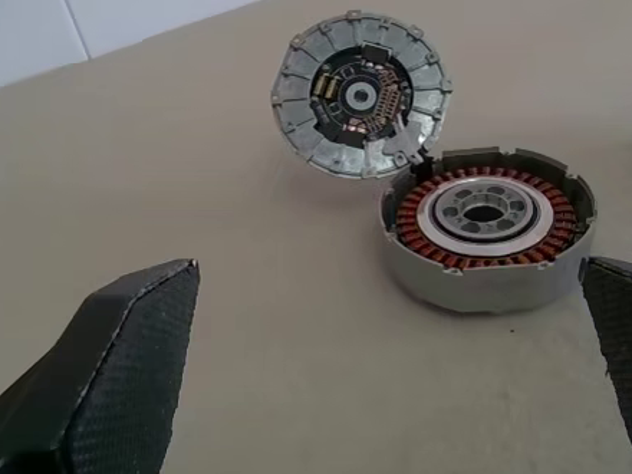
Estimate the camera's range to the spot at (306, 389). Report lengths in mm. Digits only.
215
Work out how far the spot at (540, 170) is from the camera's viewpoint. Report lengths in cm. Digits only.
26.7
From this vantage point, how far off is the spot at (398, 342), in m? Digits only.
0.227
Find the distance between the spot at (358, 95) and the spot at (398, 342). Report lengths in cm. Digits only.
12.6
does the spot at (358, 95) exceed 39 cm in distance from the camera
No.
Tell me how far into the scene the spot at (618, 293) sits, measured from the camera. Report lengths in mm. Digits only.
89
